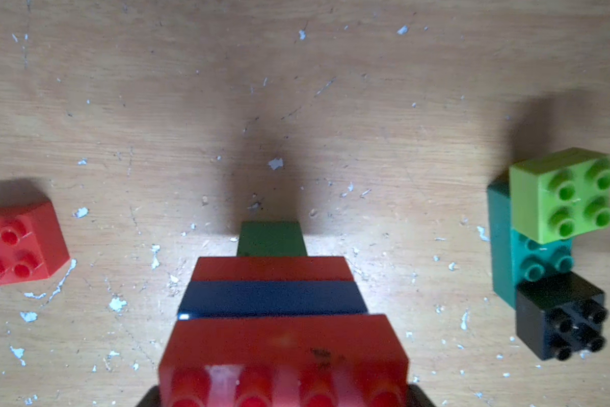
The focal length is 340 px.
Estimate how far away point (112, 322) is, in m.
0.20
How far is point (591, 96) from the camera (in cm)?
17.2
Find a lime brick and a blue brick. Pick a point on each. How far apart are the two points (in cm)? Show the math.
Lime brick: at (562, 184), depth ≈ 14.3 cm
Blue brick: at (212, 299), depth ≈ 10.8 cm
Difference across the image ≈ 14.3 cm
Depth difference = 14.3 - 10.8 = 3.5 cm
Straight-line distance = √(difference across the image² + depth difference²) = √(14.3² + 3.5²) = 14.7 cm
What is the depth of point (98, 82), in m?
0.16
